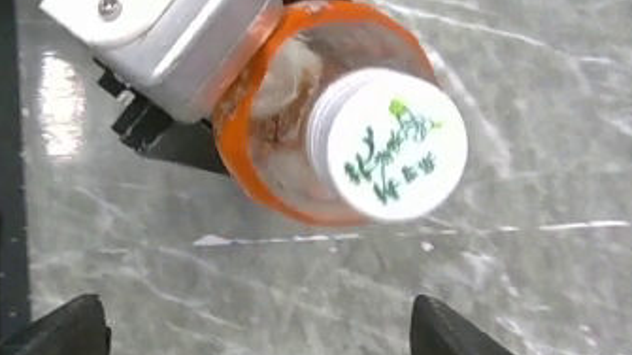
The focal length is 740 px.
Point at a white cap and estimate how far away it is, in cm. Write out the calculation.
Pixel: (387, 140)
Edge pixels: (332, 85), (445, 198)
Size in the image = √((445 − 332)² + (198 − 85)²) = 160 px
Actual size ≈ 3.4 cm
Depth = focal length × actual size ÷ size in the image = 740 × 3.4 ÷ 160 = 15.7 cm
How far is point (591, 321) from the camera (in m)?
0.495
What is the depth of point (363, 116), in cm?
14.8
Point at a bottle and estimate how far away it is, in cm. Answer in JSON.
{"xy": [336, 127], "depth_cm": 14.8}
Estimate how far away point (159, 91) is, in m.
0.180
